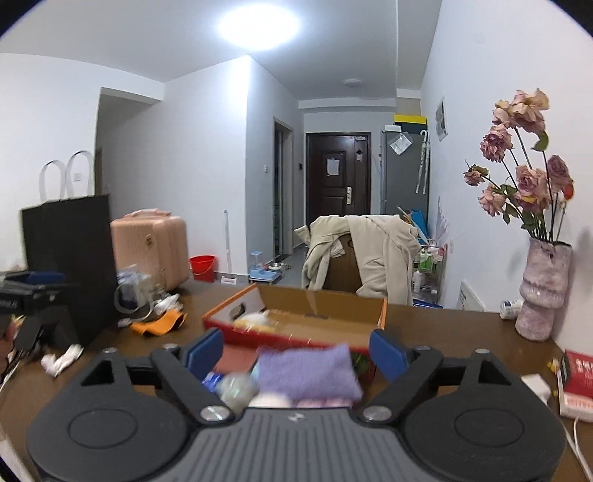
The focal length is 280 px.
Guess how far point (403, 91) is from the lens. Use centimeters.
301.7cm

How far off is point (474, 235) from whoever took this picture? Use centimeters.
125.5cm

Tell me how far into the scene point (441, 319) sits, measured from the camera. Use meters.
0.636m

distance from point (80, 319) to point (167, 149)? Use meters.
3.339m

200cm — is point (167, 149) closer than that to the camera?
No

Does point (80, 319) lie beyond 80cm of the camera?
No

